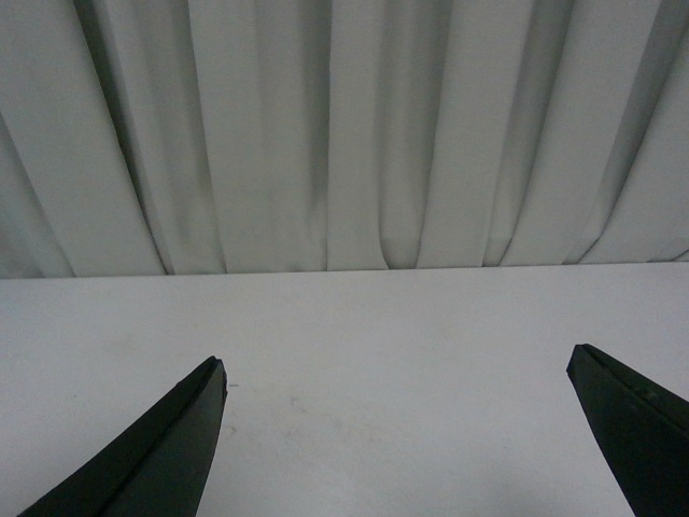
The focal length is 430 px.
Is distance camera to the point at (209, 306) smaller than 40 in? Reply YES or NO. YES
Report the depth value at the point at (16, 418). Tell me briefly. Estimated at 15.8 in.
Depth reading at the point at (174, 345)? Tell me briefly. I'd say 19.1 in.
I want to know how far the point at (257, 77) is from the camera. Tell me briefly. I'd estimate 17.5 in.
